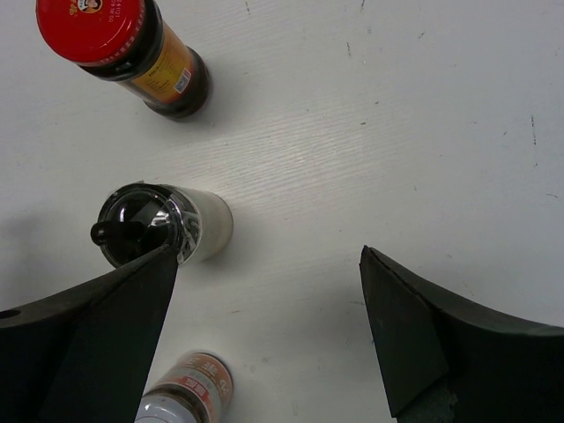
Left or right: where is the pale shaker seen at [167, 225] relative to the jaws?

Left

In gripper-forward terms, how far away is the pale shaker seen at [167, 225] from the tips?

0.052 metres

